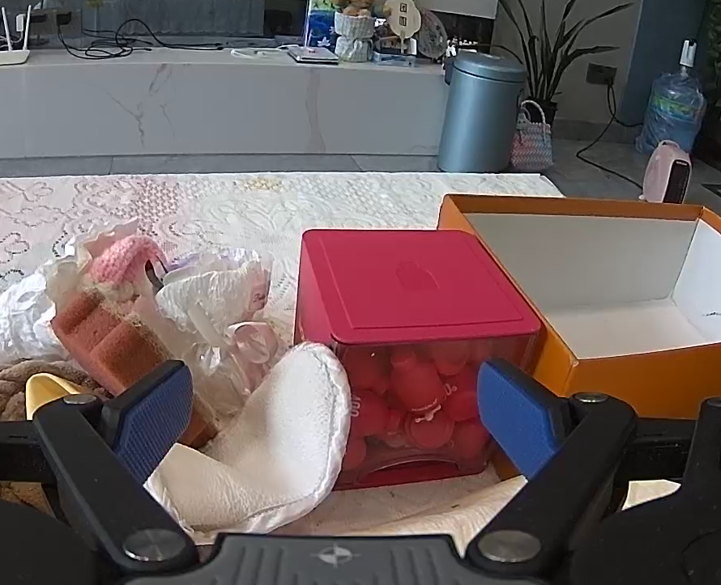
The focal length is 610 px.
Q: Give me the depth of point 411,312. No need to be exact. Spell it out.
A: Thirty-three centimetres
Q: Check the photo: how much farther is the white marble TV bench at 89,107 than the terracotta-and-tan sponge block at 105,333? No need to be exact. Spell it out.
A: One hundred forty centimetres
Q: the depth at point 531,237? No need to be exact. Spell it out.
A: Fifty-two centimetres
Q: Which one's further back, the magenta lid at 413,301 or point 381,43?
A: Point 381,43
Q: is the white padded cloth mitt at 283,438 closer than 19 centimetres to the camera
Write 1 for yes and 0 for no.
A: 0
